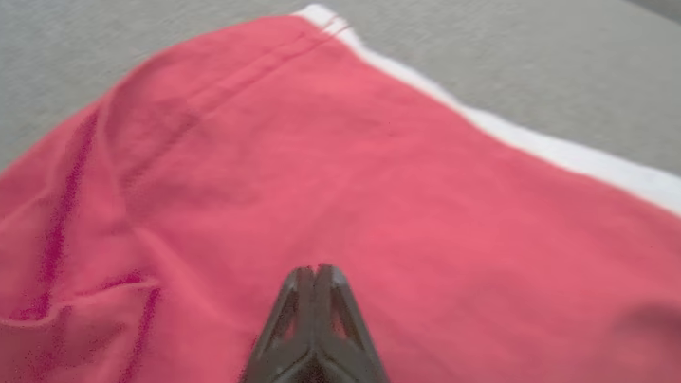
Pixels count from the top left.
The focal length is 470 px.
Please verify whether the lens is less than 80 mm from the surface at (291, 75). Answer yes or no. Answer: no
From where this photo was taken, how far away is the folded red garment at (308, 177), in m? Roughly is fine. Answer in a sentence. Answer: The camera sees the folded red garment at (308, 177) at a depth of 0.16 m.
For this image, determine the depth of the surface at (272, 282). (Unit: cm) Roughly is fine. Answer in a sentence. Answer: The surface at (272, 282) lies at roughly 14 cm from the camera.
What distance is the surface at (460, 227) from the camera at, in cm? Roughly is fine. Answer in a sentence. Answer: The distance between the lens and the surface at (460, 227) is 15 cm.
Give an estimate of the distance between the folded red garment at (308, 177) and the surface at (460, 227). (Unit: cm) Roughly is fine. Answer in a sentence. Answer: Measured point to point, the folded red garment at (308, 177) and the surface at (460, 227) are 5 cm apart.
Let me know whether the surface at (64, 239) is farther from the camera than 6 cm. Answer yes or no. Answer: yes
